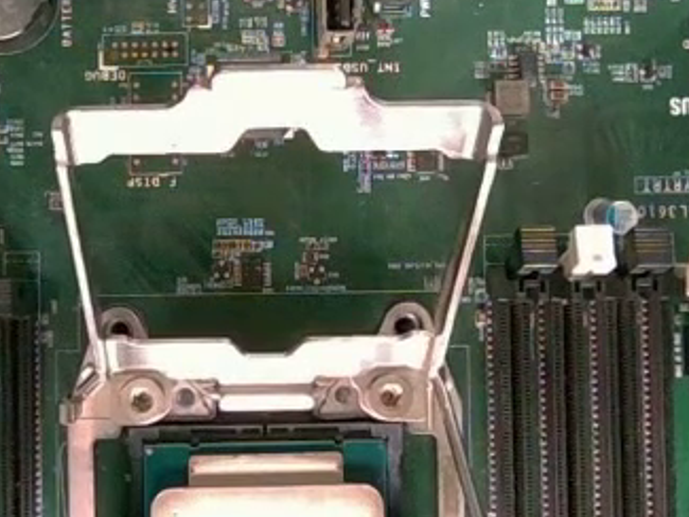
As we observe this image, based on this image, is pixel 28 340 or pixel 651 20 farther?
pixel 651 20

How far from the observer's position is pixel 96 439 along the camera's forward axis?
0.157m

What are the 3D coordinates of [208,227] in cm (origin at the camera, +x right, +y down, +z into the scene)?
(-2.7, -0.6, 16.2)

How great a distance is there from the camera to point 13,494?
154 millimetres

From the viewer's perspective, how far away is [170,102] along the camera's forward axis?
0.159 meters

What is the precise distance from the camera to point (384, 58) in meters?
0.168

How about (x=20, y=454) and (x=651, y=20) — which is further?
(x=651, y=20)

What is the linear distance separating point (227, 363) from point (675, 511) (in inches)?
3.50

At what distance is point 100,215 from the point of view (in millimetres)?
159

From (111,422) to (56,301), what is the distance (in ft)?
0.084

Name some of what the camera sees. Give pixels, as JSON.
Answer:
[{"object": "cpu cover", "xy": [153, 128]}]

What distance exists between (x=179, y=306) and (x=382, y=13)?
0.230 ft

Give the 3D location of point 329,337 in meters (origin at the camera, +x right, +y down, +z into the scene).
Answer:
(-0.003, 0.015, 0.165)

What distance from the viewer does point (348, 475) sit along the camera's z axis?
159 mm

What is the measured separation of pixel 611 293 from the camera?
0.544 feet

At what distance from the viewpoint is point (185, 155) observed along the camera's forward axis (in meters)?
0.162

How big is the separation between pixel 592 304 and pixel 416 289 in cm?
3.2
